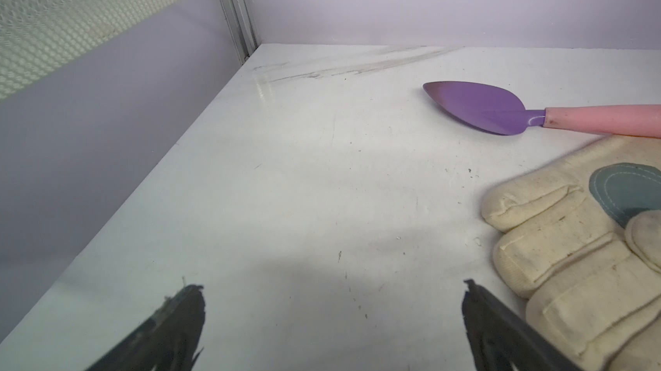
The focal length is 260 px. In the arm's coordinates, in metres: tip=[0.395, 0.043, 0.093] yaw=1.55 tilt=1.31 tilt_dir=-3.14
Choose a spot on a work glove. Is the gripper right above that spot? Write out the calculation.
Work glove: pixel (606, 250)
Going straight down, the gripper lands at: (351, 356)
Offset right in the image: about 0.154 m
Offset up in the image: about 0.041 m
Image right, in the arm's axes = (cos(yaw), sin(yaw)) = (cos(1.55), sin(1.55)) = (0.021, 1.000)
Image up, in the arm's axes = (-sin(yaw), cos(yaw)) = (-1.000, 0.021)
Move = offset right * image right + offset up * image up = 0.154 * (0.021, 1.000) + 0.041 * (-1.000, 0.021) = (-0.038, 0.155) m
Goal = tip + move = (0.395, 0.043) + (-0.038, 0.155) = (0.357, 0.198) m
Distance to move = sqrt((-0.038)^2 + 0.155^2) = 0.160 m
Lined up (within 0.02 m)? 0.160 >= 0.02, so no
